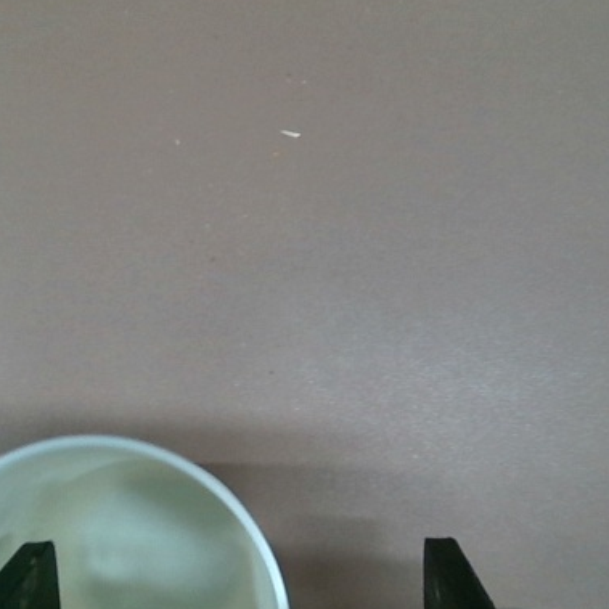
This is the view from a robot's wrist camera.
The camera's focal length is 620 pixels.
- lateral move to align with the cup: 2 centimeters left
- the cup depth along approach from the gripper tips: 2 centimeters
